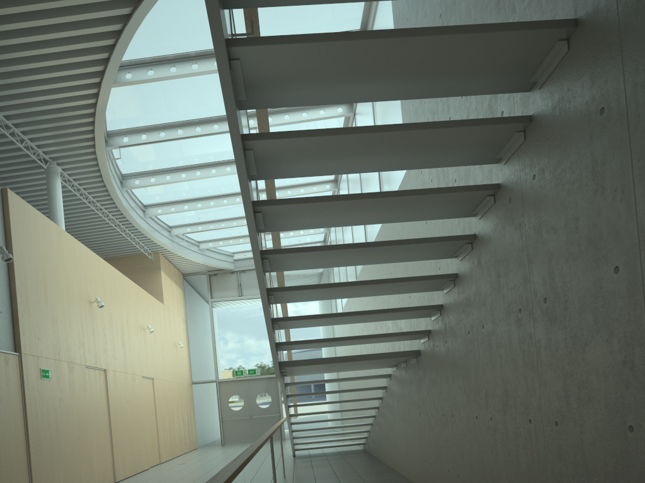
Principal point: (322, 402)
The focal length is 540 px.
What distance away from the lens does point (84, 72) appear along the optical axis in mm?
6422

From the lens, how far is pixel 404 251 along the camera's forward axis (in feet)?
12.9

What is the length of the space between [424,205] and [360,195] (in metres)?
0.47

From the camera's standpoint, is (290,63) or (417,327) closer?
(290,63)

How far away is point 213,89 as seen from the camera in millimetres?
8061

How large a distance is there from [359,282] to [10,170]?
7.45 metres

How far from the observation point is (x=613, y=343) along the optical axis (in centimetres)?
226

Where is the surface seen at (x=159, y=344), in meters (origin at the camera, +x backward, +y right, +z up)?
(-13.50, -4.11, 1.43)

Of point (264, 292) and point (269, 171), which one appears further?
point (264, 292)

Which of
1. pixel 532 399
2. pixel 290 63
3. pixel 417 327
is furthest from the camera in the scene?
pixel 417 327

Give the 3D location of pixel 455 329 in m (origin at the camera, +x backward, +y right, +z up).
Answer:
(-4.43, 1.10, 0.59)

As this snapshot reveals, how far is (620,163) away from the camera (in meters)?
2.11

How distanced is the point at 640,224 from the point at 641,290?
0.81ft

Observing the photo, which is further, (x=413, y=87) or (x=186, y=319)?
(x=186, y=319)

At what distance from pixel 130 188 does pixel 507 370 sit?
377 inches

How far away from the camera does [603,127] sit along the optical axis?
7.21ft

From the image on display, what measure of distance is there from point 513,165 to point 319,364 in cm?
301

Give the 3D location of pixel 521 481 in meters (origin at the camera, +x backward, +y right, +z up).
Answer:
(-3.35, 1.24, -0.50)

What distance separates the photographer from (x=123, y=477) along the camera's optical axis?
390 inches

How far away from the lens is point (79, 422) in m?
8.16

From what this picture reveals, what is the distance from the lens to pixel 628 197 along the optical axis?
81.8 inches

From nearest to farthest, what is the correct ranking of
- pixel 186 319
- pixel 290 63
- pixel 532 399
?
pixel 290 63 < pixel 532 399 < pixel 186 319

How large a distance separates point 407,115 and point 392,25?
1.28 metres
